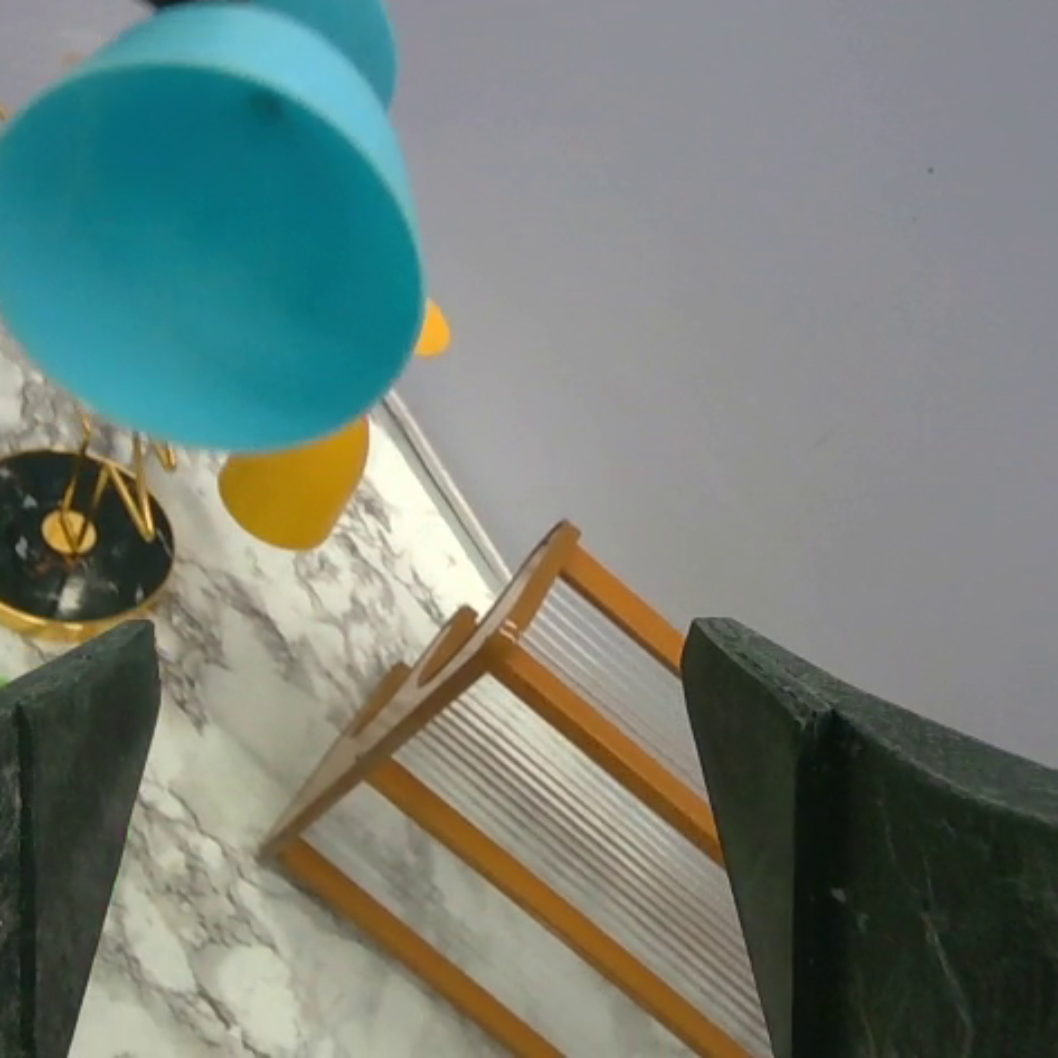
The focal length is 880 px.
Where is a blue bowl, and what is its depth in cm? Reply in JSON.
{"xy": [197, 235], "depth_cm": 18.7}
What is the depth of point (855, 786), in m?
0.09
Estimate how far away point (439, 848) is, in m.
0.66
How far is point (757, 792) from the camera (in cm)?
11.6
